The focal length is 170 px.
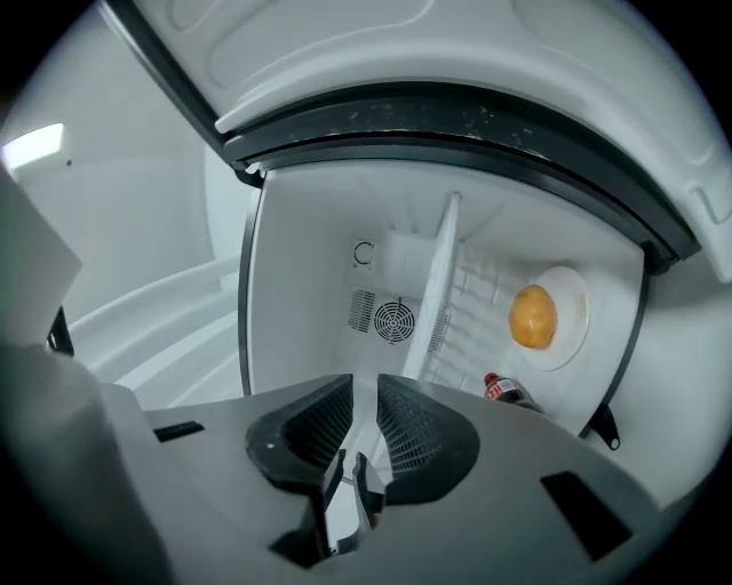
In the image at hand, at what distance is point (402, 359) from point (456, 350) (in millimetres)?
114

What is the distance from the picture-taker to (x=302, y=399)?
2.72 inches

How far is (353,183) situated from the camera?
0.508ft

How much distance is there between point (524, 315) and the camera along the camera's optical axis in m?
0.185

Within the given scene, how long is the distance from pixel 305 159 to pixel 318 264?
0.584 ft

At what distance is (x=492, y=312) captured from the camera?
0.922ft

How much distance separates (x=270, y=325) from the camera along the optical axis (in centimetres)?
21.9

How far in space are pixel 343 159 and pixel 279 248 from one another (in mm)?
133

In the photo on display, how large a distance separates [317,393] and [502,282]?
344mm

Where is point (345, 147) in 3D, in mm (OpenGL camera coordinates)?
(-14, 103, -103)

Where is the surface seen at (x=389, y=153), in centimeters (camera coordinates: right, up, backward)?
(1.7, 9.8, -10.3)

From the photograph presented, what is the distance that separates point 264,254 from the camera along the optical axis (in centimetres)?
18.5

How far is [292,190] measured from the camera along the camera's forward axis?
17.6 centimetres

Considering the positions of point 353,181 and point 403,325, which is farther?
point 403,325

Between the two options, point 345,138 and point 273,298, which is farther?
point 273,298

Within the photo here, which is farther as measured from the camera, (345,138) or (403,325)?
(403,325)

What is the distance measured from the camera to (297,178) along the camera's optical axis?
156 mm
